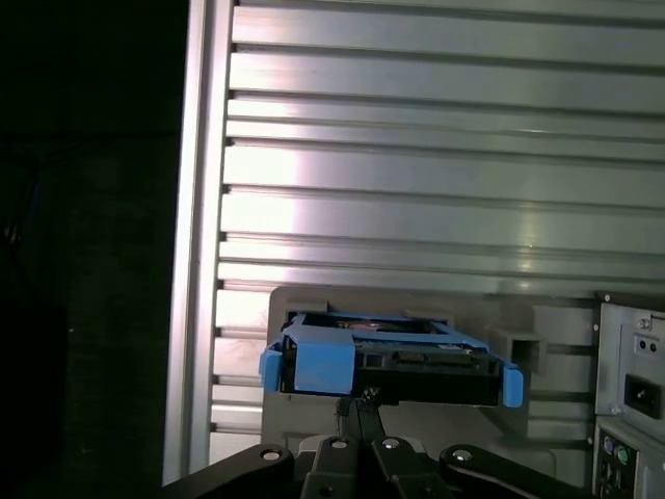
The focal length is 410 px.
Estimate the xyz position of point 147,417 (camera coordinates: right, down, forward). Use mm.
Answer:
(-525, 461, 1151)

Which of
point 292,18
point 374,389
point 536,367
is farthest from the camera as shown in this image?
point 292,18

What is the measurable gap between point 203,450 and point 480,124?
358mm

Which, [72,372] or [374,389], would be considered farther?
[72,372]

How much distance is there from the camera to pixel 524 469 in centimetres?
10.2

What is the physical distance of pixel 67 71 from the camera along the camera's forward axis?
1.163 meters

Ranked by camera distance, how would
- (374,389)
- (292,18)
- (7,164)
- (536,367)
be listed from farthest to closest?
(7,164) → (292,18) → (536,367) → (374,389)

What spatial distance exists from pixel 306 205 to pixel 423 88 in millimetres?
138

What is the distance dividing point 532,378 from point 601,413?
0.058 metres

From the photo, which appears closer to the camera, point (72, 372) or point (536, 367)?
point (536, 367)

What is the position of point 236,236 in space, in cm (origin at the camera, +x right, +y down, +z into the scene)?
(-8.1, -1.5, 34.4)

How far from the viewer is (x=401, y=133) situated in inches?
13.49

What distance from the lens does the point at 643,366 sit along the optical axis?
0.989 feet

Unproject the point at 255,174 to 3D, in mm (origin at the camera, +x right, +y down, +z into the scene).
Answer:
(-65, -67, 343)

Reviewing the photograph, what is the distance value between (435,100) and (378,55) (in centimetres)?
6.1

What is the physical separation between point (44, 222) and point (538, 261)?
130.1 centimetres

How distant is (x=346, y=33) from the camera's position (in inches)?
13.46

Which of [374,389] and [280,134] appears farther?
[280,134]

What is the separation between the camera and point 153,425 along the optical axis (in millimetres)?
1150

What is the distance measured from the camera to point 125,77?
1.159 m

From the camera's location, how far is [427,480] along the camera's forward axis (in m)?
0.093

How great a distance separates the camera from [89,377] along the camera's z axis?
1154 millimetres

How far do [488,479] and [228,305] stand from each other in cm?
27.4
